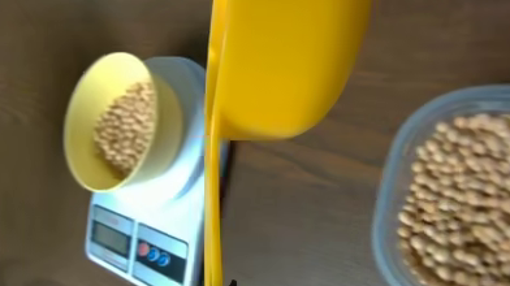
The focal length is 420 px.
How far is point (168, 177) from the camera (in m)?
0.367
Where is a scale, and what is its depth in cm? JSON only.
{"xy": [145, 235], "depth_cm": 40.2}
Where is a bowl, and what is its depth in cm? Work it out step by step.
Position in the image: (119, 70)
Endpoints: (122, 52), (122, 186)
Apparent size = 186 - 52 = 134 px
Physical size ~ 11.6 cm
Depth = focal length * physical size / apparent size = 420 * 11.6 / 134 = 36.4 cm
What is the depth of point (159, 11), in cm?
45.5
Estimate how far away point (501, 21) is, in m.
0.260
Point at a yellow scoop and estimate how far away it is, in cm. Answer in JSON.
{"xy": [292, 1], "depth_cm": 8.9}
